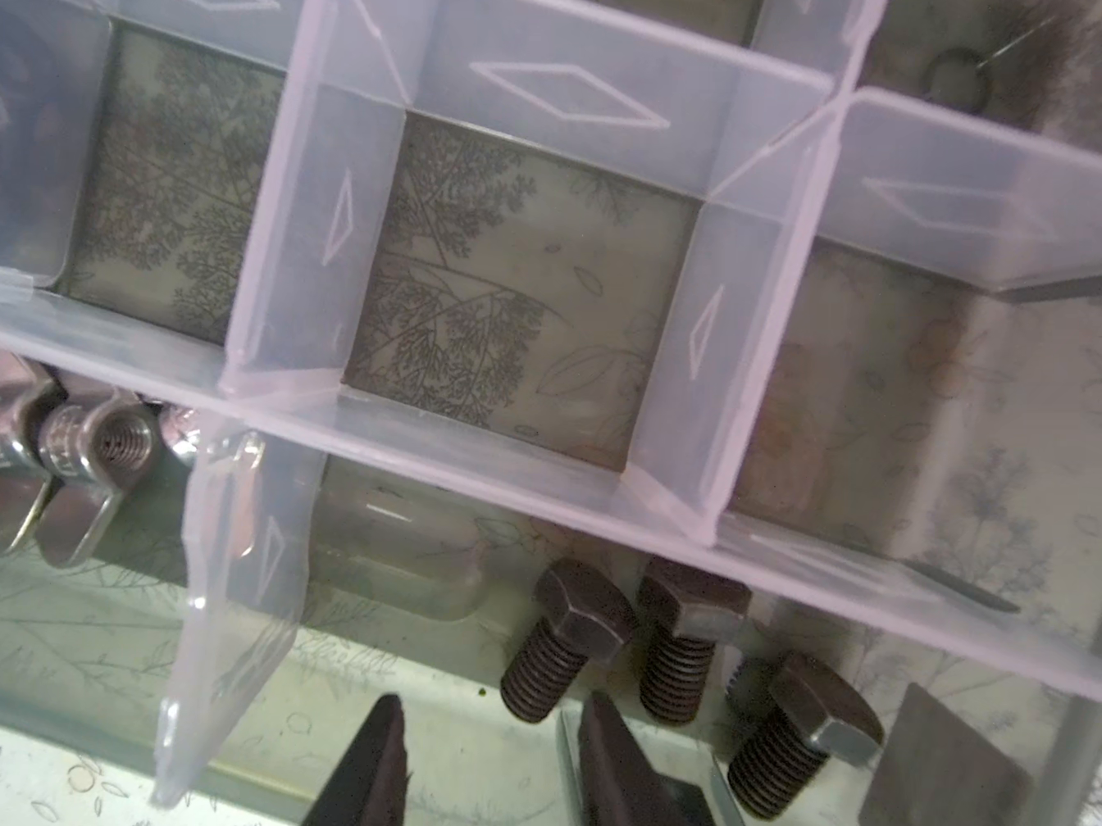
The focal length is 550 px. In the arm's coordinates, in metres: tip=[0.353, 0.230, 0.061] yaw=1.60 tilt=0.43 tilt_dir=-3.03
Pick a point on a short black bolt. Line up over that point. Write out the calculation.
Short black bolt: at (586, 627)
Spot straight below the gripper: (494, 620)
Gap right in the image: about 0.020 m
Gap up in the image: about 0.008 m
Image right, in the arm's axes = (cos(yaw), sin(yaw)) = (cos(1.60), sin(1.60)) = (-0.029, 1.000)
Image up, in the arm's axes = (-sin(yaw), cos(yaw)) = (-1.000, -0.029)
Move = gap right * image right + gap up * image up = 0.020 * (-0.029, 1.000) + 0.008 * (-1.000, -0.029) = (-0.009, 0.020) m
Goal = tip + move = (0.353, 0.230) + (-0.009, 0.020) = (0.344, 0.250) m
Length of the move = sqrt((-0.009)^2 + 0.020^2) = 0.022 m
Lined up before moving (within 0.02 m)? 0.022 >= 0.02, so no
